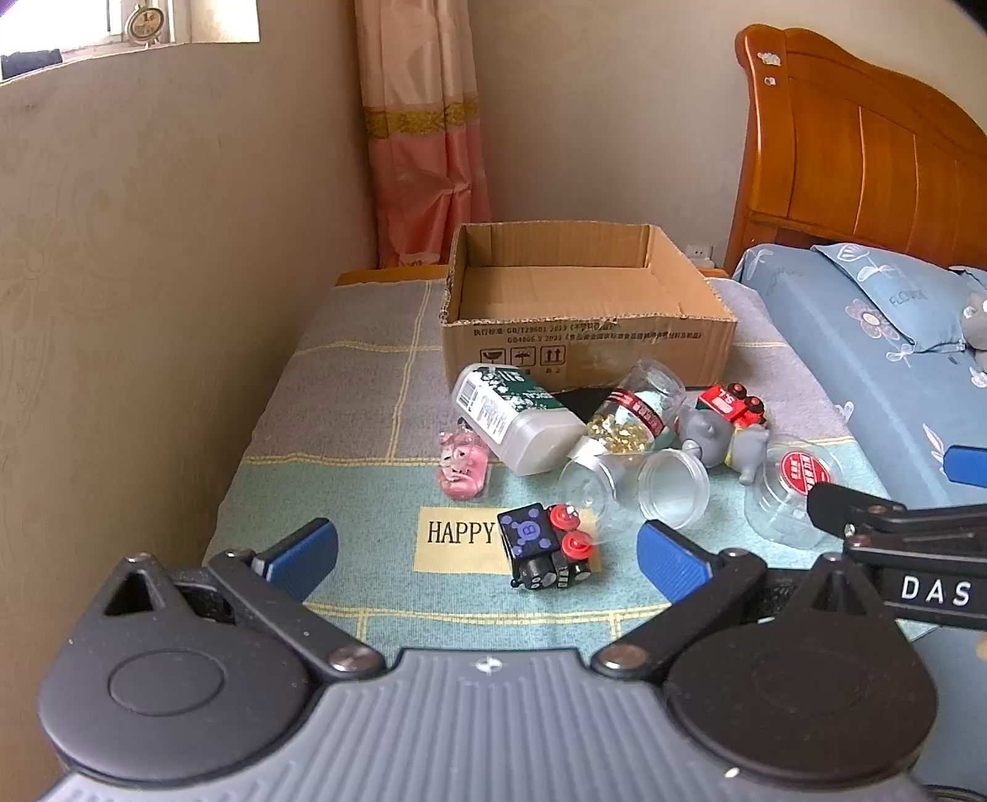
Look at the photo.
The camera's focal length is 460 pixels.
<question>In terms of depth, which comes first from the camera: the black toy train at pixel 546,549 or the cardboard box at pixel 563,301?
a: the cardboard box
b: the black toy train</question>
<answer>b: the black toy train</answer>
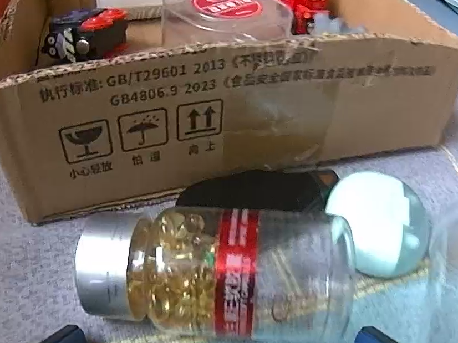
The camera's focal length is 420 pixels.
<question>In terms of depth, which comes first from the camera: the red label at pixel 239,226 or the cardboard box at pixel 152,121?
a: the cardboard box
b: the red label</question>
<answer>b: the red label</answer>
